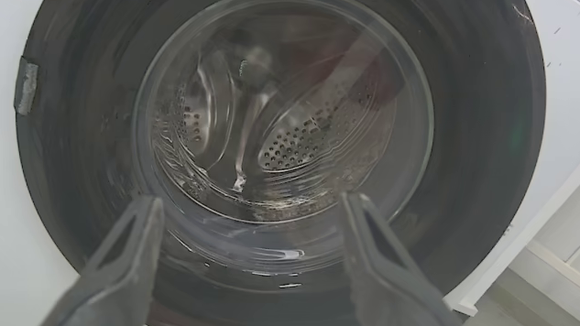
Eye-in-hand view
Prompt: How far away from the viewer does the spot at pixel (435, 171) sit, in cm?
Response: 48.0 centimeters

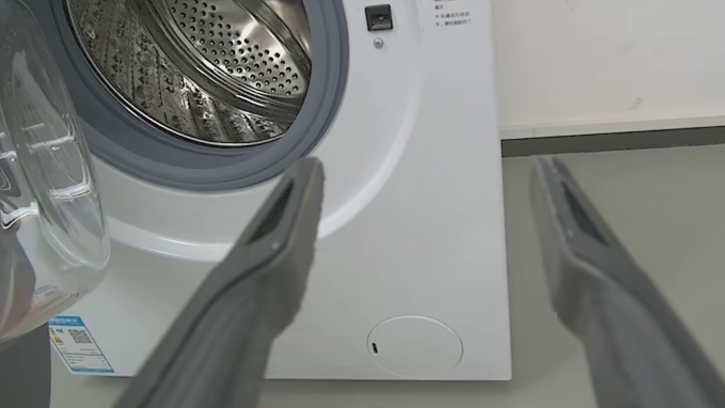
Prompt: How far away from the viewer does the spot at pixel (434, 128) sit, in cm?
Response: 47.6 centimeters

